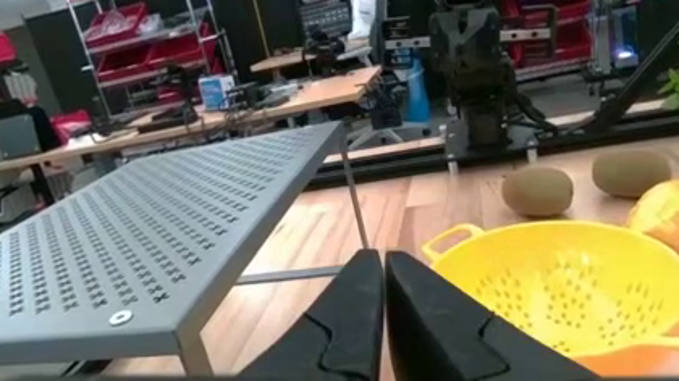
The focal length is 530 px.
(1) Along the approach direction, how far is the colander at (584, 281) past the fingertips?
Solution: 7.3 in.
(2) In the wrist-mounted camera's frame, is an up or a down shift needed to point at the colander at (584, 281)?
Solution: Down.
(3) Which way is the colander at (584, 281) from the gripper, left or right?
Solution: Right.
